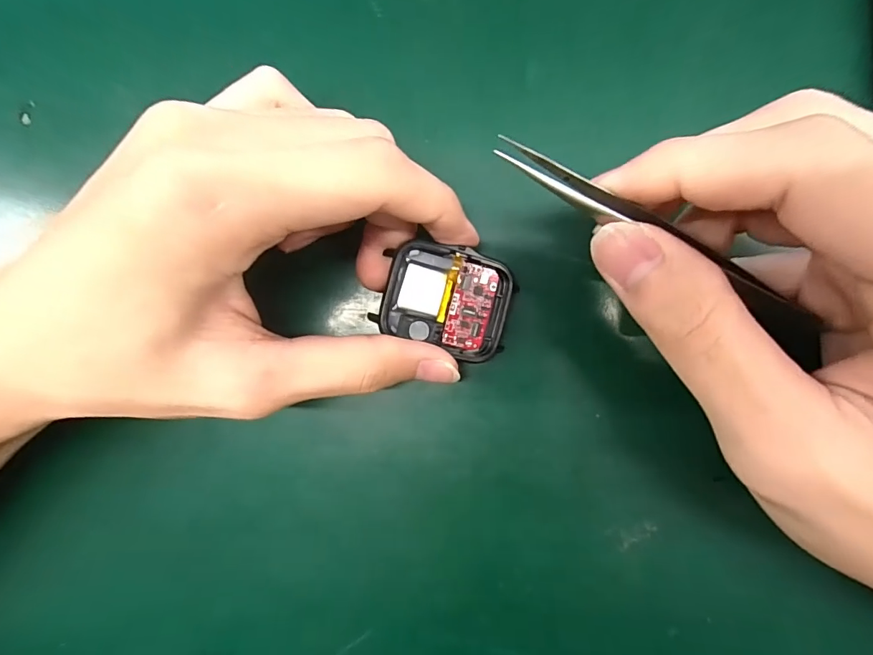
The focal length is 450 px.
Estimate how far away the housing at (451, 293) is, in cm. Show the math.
Edge pixels: (388, 278), (506, 320)
Actual span ~ 4.4 cm
Apparent span = sqrt((506 - 388)**2 + (320 - 278)**2) = 125 px
Depth = focal length * actual span / apparent span = 450 * 4.4 / 125 = 15.8 cm
